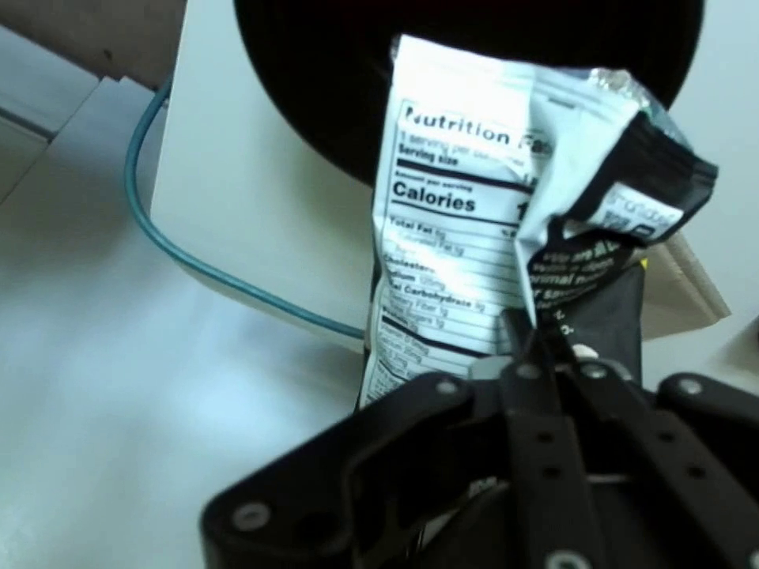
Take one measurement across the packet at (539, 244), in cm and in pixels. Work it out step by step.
Actual size ≈ 7.5 cm
Edge pixels: (373, 219), (641, 260)
Size in pixels = √((641 - 373)² + (260 - 219)²) = 271 px
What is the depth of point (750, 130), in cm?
29.0
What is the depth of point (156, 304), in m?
1.047
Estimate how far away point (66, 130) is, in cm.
113.4
